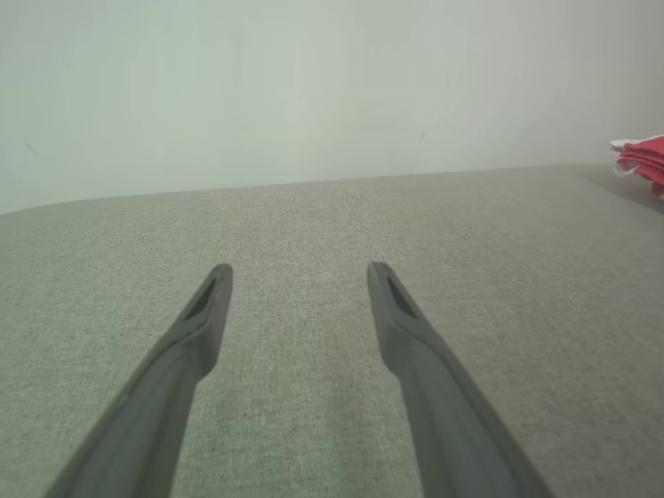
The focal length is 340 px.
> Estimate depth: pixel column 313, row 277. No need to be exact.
Approximately 0.22m.
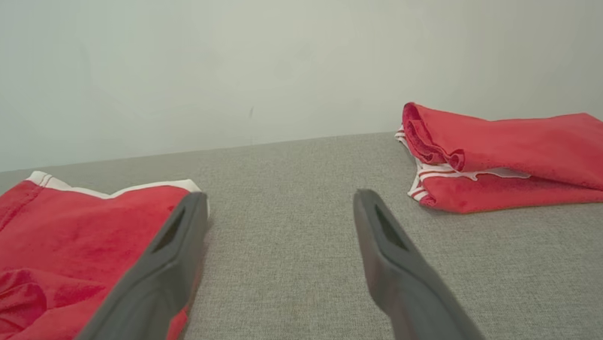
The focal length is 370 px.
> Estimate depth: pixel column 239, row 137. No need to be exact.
Approximately 0.68m.
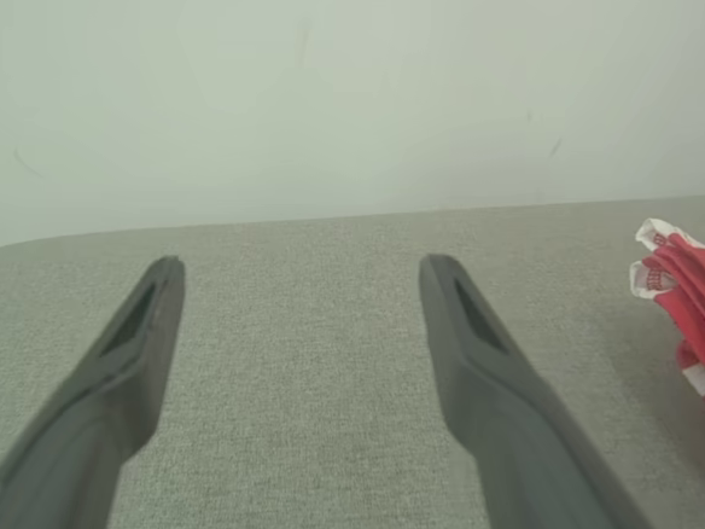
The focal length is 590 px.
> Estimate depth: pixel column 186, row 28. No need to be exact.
Approximately 0.58m.
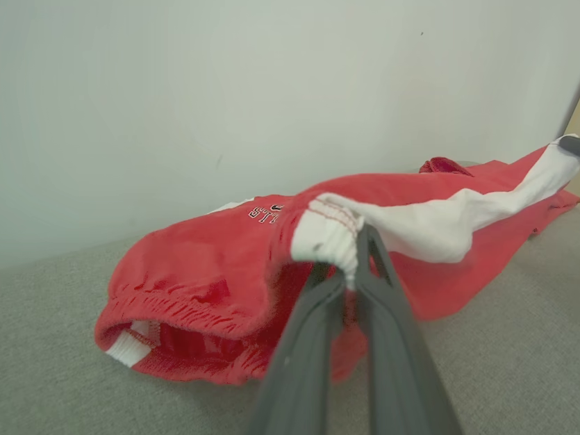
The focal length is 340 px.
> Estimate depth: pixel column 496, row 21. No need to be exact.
Approximately 0.68m.
